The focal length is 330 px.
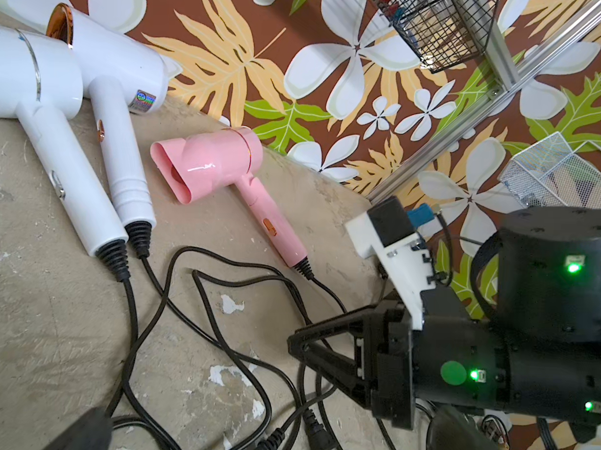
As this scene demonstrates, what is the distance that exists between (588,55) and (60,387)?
99.0 cm

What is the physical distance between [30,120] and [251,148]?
0.238 metres

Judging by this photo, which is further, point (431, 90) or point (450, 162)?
point (450, 162)

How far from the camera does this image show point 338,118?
71.3cm

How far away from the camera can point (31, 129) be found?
25.5 centimetres

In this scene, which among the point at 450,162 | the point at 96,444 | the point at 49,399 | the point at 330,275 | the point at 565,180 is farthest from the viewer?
the point at 450,162

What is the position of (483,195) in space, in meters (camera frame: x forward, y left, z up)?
(0.792, -0.416, 0.061)

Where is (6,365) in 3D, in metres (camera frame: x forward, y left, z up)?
(0.184, 0.180, -0.081)

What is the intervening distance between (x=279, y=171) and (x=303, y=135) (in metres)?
0.136

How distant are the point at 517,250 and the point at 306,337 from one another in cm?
15.8

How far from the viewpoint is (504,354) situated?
0.710ft

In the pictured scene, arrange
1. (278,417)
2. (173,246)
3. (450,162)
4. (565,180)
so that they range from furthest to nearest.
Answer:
(450,162) → (565,180) → (173,246) → (278,417)

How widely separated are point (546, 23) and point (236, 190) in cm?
71.4

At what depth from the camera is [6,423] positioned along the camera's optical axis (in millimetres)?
170

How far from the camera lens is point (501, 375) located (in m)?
0.213

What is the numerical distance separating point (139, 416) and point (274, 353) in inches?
6.13

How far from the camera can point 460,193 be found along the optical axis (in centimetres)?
83.1

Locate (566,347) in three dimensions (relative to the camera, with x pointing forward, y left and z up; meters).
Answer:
(0.203, -0.155, -0.068)

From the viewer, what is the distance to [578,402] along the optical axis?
0.646ft

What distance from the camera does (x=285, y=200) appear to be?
22.34 inches

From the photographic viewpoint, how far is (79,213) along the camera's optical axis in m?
0.249

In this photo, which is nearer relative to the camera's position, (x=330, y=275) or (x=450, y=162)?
(x=330, y=275)
